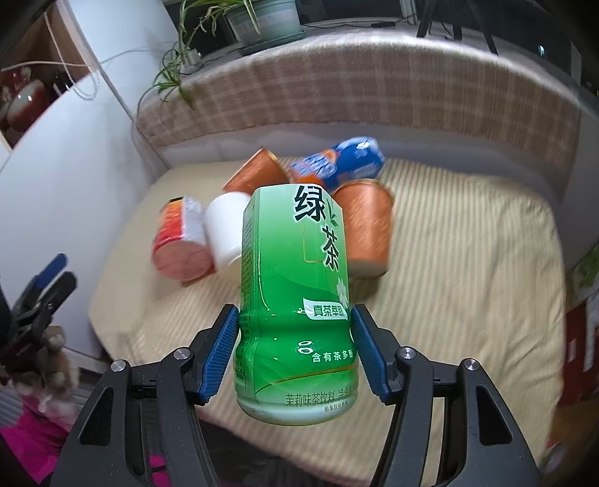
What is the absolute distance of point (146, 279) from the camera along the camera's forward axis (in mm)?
334

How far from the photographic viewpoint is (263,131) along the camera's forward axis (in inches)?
15.30

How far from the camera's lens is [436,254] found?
225 millimetres

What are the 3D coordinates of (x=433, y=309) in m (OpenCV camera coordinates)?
(0.140, 0.061, 0.198)

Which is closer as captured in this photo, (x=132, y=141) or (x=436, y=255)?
(x=436, y=255)

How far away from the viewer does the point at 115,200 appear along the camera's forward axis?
46.2 cm

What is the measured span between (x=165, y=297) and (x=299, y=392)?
29.7 centimetres

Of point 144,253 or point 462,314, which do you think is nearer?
point 462,314

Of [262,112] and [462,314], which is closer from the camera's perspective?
[462,314]

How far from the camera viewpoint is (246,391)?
0.273 ft

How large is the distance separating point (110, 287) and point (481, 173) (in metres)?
0.726

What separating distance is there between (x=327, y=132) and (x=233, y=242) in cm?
24.9

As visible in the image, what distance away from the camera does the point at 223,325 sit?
3.67 inches

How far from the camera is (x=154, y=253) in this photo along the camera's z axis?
24.3 centimetres

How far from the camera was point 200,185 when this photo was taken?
438 millimetres

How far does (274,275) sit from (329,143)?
334 mm

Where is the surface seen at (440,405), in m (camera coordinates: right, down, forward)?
(0.134, 0.143, 0.144)

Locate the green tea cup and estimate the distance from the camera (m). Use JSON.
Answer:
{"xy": [295, 299], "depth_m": 0.093}
